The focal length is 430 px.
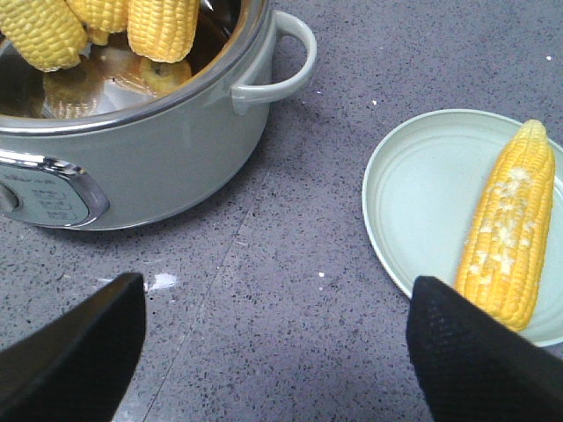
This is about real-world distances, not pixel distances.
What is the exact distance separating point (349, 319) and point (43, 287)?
0.720 ft

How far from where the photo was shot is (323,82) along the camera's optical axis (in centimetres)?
42.7

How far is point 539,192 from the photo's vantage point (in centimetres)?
32.0

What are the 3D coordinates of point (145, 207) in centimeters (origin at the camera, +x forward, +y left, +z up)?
(28.6, 8.9, -0.6)

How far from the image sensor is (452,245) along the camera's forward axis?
34.5 cm

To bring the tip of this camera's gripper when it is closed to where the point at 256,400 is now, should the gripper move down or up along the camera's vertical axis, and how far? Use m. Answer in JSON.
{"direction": "down", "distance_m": 0.103}

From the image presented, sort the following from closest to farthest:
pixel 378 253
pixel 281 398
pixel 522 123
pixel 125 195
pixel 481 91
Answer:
pixel 125 195
pixel 281 398
pixel 378 253
pixel 522 123
pixel 481 91

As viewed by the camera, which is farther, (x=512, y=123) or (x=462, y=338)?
(x=512, y=123)

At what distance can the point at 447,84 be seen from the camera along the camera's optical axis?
43.7cm

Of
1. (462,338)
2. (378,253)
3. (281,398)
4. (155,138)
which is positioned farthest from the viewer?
(378,253)

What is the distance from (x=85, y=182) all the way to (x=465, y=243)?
262 millimetres

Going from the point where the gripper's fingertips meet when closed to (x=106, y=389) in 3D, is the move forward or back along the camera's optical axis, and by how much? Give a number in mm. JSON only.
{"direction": "back", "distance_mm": 24}

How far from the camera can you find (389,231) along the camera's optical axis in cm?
34.2

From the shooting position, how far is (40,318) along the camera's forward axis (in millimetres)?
302

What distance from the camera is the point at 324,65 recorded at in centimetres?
43.8

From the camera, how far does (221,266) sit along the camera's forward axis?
329mm

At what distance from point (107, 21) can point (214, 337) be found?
0.784 ft

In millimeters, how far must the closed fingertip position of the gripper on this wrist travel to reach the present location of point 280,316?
202

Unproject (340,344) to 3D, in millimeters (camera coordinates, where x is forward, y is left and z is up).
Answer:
(309, -41, -103)

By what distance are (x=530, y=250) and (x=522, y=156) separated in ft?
0.258

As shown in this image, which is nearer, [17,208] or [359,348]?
[17,208]

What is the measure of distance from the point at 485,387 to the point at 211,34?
0.334 metres

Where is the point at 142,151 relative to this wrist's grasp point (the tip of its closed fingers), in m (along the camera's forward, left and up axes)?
(0.123, 0.078, 0.056)

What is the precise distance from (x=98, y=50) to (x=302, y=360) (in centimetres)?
28.0

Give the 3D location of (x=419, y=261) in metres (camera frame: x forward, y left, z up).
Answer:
(0.335, -0.104, -0.049)

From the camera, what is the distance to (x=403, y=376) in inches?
11.88

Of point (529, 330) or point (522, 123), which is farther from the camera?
point (522, 123)
